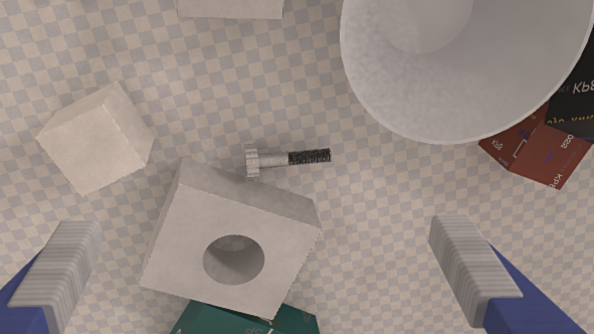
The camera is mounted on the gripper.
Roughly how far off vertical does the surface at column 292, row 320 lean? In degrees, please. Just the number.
0
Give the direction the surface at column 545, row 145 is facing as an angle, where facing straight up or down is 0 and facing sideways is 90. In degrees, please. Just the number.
0
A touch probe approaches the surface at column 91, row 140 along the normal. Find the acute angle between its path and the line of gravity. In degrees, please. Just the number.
0
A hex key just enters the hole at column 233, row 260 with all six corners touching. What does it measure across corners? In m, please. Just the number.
0.041
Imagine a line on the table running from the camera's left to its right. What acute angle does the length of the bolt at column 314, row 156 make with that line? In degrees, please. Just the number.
2
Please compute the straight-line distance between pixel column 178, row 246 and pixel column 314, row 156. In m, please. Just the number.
0.105
